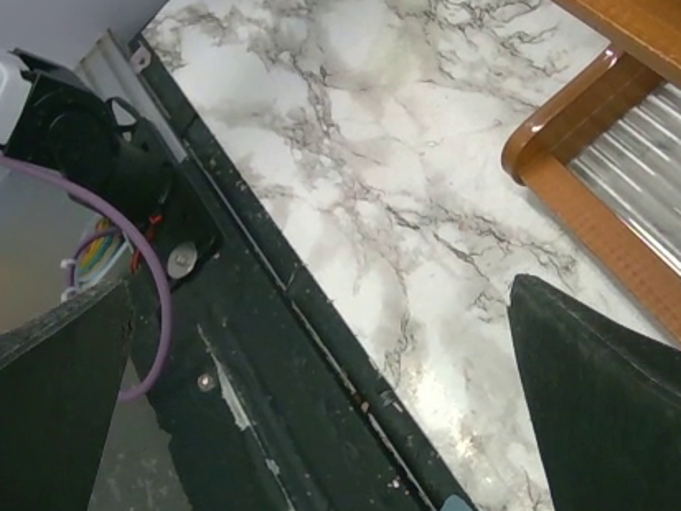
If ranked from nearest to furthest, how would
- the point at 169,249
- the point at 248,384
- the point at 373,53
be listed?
the point at 248,384, the point at 373,53, the point at 169,249

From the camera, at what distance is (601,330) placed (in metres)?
0.105

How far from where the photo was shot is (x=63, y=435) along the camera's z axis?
0.115 meters

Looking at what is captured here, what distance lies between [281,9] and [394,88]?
0.175 meters

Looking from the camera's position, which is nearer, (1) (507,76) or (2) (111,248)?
(1) (507,76)

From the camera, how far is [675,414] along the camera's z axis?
7.4cm

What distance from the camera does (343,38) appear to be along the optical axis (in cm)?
49.4

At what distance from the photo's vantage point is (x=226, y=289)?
0.466 meters

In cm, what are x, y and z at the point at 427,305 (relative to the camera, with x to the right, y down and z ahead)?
(4.9, 2.8, 36.9)

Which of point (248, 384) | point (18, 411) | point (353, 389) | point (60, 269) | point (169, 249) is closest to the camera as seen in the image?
point (18, 411)

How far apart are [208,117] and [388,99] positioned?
18.7 cm

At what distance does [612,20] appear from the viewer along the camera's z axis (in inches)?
7.12

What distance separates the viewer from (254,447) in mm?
400

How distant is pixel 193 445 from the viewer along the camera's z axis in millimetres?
427

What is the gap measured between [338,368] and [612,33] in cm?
26.0

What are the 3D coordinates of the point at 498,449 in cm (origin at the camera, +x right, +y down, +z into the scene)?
(7.7, 9.3, 31.9)

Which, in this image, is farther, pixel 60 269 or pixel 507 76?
pixel 60 269

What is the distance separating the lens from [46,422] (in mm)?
109

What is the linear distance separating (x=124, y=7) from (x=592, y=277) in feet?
2.032

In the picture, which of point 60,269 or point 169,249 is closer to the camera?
point 169,249

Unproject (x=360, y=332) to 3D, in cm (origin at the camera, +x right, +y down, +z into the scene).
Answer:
(1.2, 4.5, 38.8)

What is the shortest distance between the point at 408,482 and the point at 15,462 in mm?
273

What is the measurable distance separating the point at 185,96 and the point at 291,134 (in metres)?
0.161
